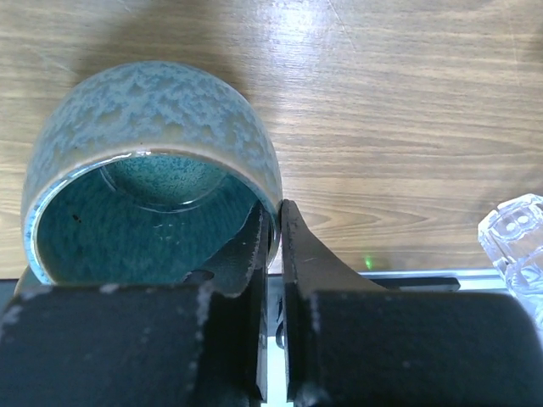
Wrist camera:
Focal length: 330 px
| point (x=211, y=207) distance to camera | 0.176 m |
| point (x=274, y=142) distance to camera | 0.206 m |
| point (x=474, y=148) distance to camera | 0.230 m |
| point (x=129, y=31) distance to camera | 0.161 m |
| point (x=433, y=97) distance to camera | 0.204 m |
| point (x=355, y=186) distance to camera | 0.234 m |
